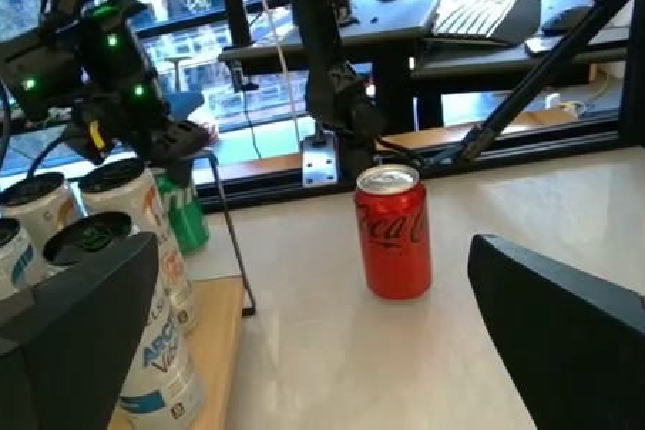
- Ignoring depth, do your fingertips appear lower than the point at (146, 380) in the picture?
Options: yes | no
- no
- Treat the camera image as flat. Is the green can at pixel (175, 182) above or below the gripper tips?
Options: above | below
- above
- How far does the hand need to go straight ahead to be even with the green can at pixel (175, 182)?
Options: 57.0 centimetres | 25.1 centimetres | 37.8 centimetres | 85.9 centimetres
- 37.8 centimetres
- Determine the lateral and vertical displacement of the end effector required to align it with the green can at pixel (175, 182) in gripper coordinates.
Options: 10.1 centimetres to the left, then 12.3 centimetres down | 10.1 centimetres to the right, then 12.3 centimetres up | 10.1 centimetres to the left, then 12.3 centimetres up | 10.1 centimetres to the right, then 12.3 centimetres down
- 10.1 centimetres to the left, then 12.3 centimetres down
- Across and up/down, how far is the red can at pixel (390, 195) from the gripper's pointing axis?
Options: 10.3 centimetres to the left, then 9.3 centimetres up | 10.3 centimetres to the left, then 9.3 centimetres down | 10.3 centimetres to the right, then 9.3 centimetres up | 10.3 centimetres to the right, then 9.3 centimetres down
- 10.3 centimetres to the right, then 9.3 centimetres down
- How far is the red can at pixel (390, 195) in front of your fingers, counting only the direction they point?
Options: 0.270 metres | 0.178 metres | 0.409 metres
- 0.270 metres
